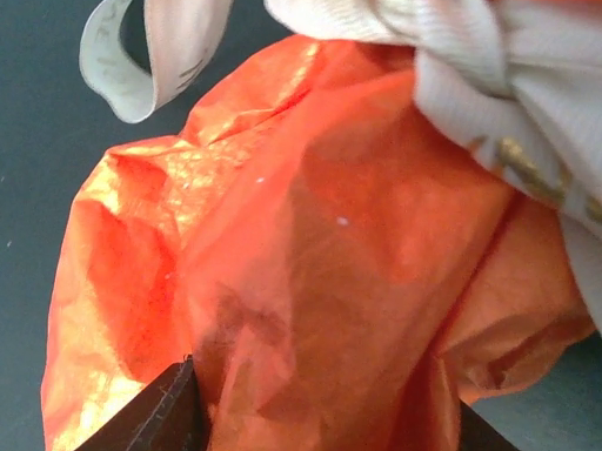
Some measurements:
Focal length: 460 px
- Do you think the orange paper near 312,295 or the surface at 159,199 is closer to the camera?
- The orange paper near 312,295.
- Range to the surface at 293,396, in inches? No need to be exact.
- 3 in.
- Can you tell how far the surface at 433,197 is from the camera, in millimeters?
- 87 mm.
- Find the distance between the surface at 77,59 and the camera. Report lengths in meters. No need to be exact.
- 0.19 m.
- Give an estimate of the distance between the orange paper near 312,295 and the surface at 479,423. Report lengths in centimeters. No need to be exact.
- 3 cm.
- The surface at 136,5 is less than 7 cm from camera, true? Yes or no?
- No.
